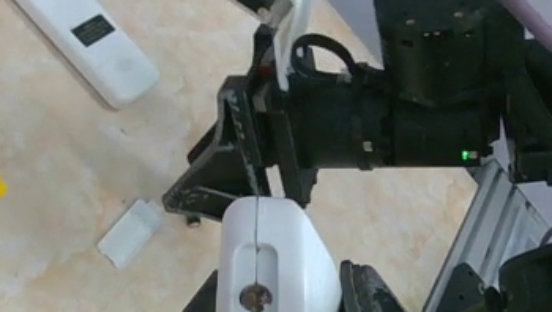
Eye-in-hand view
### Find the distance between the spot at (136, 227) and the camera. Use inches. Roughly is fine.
Roughly 19 in from the viewpoint.

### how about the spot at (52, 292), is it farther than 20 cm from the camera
Yep

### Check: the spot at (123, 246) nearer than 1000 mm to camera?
Yep

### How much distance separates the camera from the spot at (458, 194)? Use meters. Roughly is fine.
Roughly 0.79 m.

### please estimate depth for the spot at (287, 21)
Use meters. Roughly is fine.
The depth is 0.37 m.

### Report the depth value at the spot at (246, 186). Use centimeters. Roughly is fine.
42 cm.

